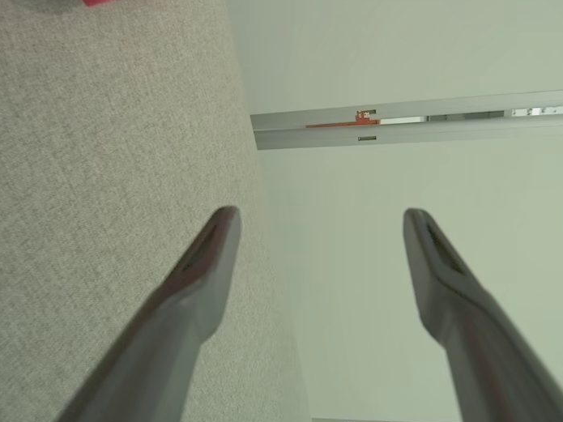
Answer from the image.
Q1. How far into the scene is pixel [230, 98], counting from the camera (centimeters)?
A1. Around 32.2 centimeters.

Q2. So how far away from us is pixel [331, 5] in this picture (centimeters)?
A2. Around 63.2 centimeters.

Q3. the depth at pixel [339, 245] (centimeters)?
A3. Around 88.2 centimeters.

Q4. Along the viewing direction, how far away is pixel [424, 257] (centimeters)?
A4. Around 8.7 centimeters.

